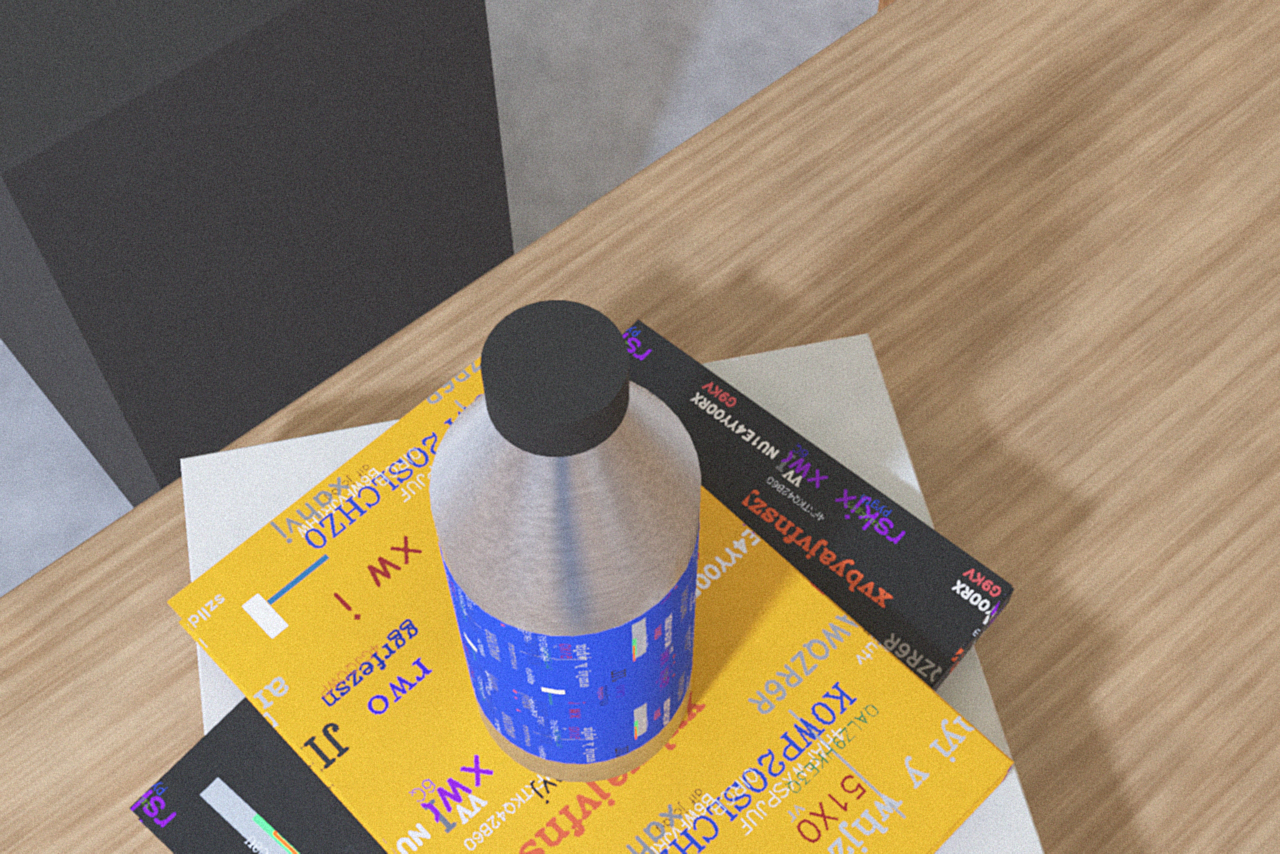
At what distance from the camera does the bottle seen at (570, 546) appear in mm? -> about 365 millimeters
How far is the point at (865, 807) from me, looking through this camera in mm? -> about 468 millimeters
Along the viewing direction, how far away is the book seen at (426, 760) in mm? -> about 475 millimeters
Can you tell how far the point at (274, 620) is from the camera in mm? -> about 497 millimeters
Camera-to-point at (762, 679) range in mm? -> about 487 millimeters
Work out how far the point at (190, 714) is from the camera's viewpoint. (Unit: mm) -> about 565 millimeters
